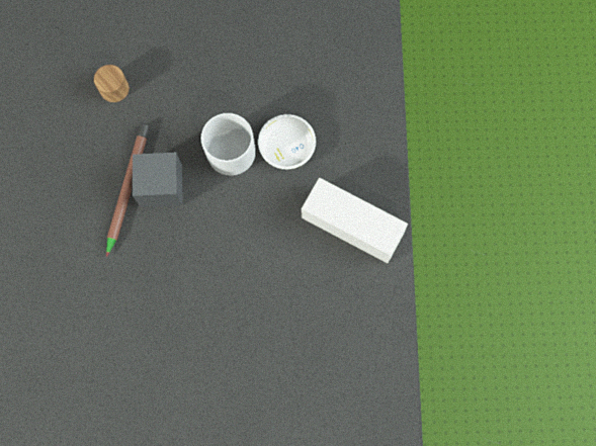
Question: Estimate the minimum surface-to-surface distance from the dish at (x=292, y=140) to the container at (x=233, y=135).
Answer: 4 mm.

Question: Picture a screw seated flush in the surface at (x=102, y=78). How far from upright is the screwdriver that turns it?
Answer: 0°.

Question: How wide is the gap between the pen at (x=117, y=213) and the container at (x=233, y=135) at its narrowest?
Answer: 60 mm.

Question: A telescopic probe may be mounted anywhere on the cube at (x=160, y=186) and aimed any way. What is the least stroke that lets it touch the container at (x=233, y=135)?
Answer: 26 mm.

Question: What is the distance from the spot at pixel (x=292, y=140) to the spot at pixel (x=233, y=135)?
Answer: 59 mm.

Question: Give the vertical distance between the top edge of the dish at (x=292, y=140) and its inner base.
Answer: 10 mm.

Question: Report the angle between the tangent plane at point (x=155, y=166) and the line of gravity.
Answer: 90°.

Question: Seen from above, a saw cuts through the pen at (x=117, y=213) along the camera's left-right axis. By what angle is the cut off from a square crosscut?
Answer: 17°.

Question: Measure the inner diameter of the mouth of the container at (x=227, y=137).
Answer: 45 mm.

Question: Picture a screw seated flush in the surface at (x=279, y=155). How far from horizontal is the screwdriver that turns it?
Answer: 89°.

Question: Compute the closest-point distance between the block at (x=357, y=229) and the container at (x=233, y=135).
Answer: 69 mm.

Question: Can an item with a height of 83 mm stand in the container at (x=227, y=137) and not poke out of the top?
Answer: No.

